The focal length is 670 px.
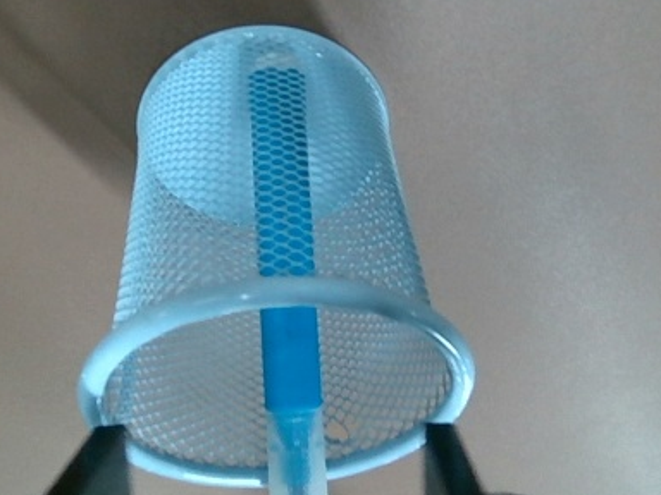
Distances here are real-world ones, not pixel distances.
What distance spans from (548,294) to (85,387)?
211 mm

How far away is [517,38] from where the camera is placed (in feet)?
0.64

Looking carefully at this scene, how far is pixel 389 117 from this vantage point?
0.695ft

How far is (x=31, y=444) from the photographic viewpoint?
356 millimetres

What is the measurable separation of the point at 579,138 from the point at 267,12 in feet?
0.38

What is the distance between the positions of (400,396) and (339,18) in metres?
0.10

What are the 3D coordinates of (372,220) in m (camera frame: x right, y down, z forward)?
(0.009, -0.006, 0.146)

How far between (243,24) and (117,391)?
10.2cm

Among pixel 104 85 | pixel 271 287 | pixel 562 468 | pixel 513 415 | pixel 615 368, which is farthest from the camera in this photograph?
pixel 562 468

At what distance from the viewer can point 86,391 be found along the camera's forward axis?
138 mm

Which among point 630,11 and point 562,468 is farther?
point 562,468

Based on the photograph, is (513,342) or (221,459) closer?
(221,459)

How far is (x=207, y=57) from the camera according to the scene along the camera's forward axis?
17.7 centimetres

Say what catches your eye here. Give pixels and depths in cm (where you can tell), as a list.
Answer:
- blue marker [283, 224]: 13.6 cm
- light blue mesh cup [195, 256]

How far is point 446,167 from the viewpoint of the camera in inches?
9.07

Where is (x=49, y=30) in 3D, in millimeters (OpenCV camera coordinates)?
(-78, -60, 178)

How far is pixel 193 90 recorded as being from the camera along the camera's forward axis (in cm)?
17.0

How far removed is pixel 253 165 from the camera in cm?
14.6
